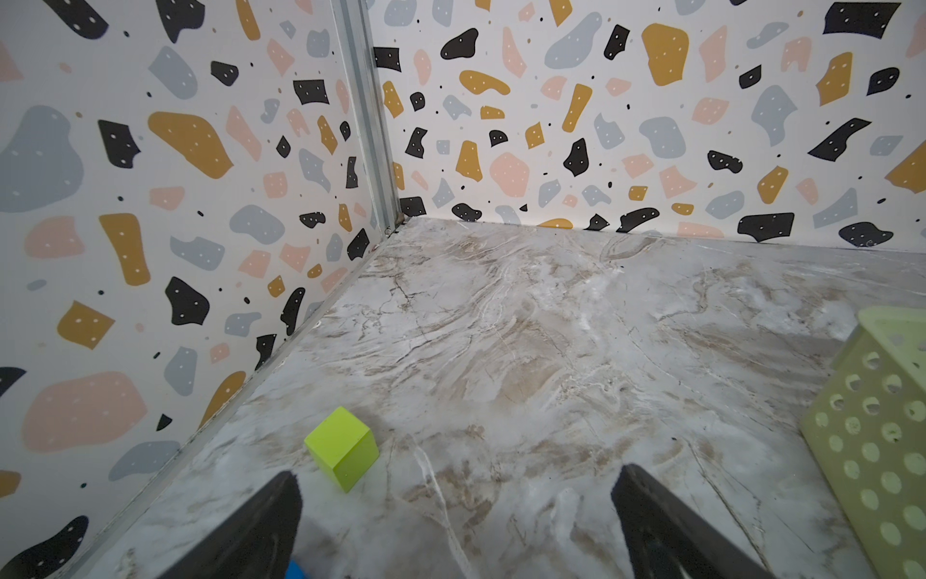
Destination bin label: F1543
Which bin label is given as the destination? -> The destination bin label is F1543.
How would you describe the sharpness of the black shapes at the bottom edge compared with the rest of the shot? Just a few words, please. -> Blurry, while the rest is fairly sharp
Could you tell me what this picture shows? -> A bright green cube and part of a pale green perforated basket sit on a marbled surface in front of terrazzo-patterned walls, with dark gripper fingers at the bottom edge.
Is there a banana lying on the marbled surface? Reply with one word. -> No
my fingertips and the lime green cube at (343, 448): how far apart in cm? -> about 12.4 centimeters
